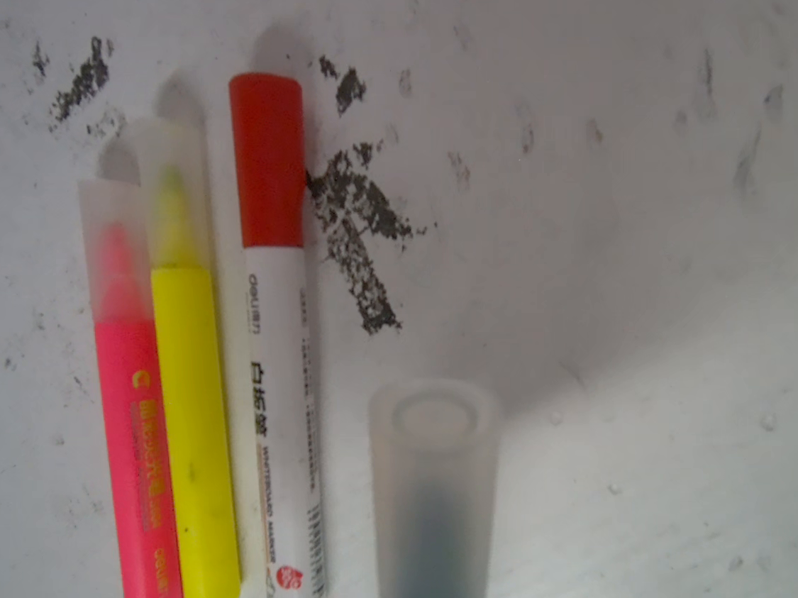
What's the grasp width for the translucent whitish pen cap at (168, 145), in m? Probably around 0.016 m.
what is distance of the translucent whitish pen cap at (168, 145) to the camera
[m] Roughly 0.128 m from the viewpoint.
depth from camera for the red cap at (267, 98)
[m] Estimated at 0.116 m.
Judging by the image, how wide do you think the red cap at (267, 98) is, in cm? 1.6 cm or so.
